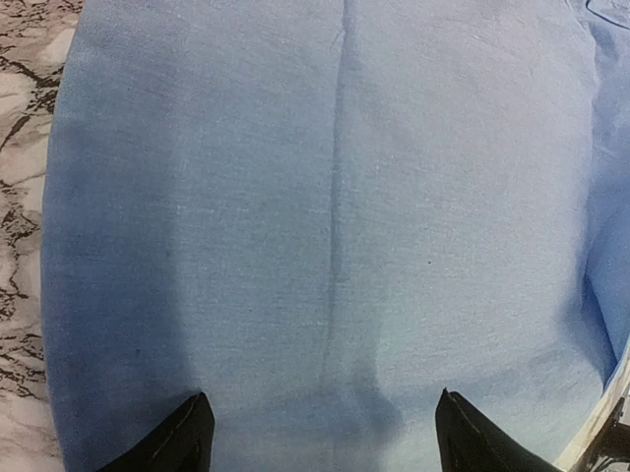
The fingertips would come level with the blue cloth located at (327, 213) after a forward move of 4.6 cm.
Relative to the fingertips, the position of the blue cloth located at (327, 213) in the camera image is higher.
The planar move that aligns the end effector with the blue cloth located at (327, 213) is 0.1 cm to the right and 4.8 cm up.
